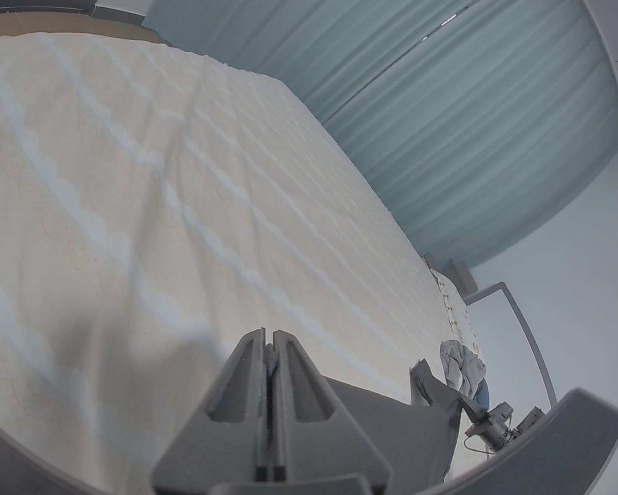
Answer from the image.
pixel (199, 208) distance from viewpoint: 185mm
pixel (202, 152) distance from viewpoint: 222mm
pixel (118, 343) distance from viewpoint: 91mm
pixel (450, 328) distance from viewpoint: 1097mm
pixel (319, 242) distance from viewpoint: 344mm
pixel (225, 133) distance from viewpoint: 282mm
